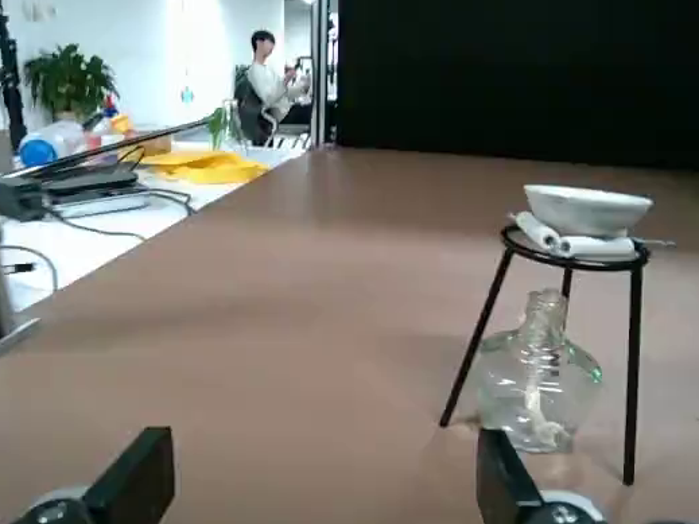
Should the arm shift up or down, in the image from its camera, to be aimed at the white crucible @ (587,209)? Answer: up
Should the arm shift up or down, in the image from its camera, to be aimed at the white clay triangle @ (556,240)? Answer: up
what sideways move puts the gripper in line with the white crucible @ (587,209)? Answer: right: 4.9in
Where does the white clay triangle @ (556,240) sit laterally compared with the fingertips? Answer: right: 4.3in
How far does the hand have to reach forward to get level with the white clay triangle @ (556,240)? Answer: 4.8in
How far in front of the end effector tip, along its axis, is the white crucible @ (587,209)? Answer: 4.7in
